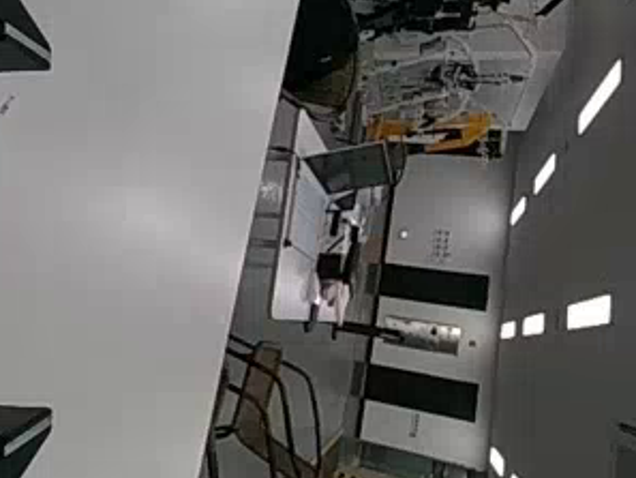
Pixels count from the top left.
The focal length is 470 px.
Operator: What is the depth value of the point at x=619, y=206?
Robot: 462 cm
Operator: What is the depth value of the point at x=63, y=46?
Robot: 32 cm
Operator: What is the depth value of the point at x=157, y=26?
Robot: 43 cm
